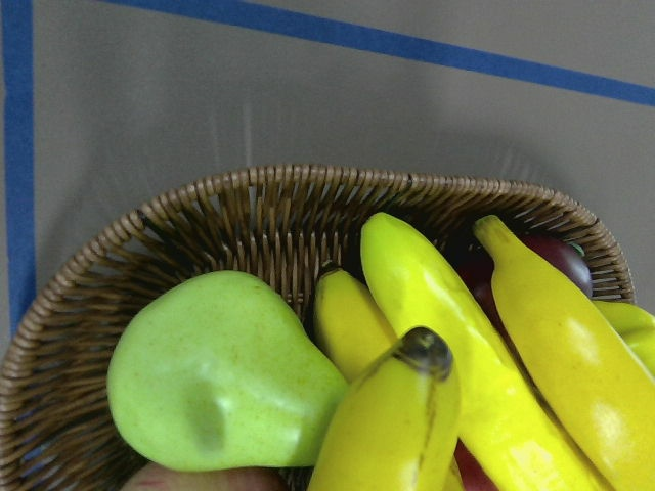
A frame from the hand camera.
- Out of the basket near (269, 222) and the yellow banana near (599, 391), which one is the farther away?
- The basket
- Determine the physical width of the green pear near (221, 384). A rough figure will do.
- 8 cm
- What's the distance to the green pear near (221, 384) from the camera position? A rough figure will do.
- 16 cm
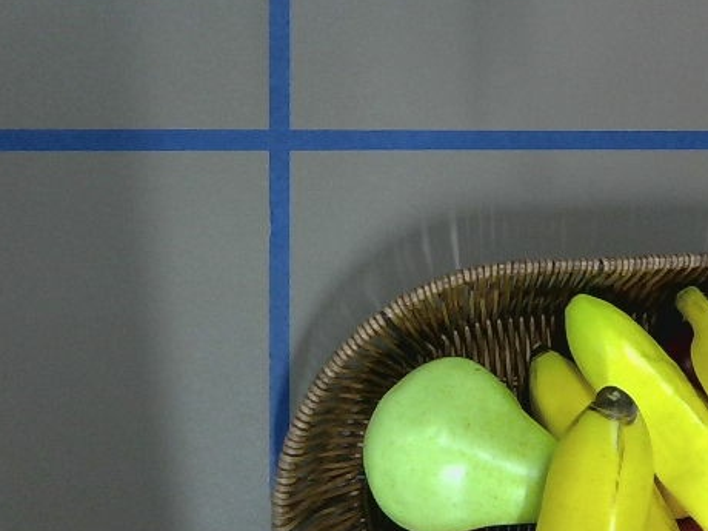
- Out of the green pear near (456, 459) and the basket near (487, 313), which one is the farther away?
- The basket
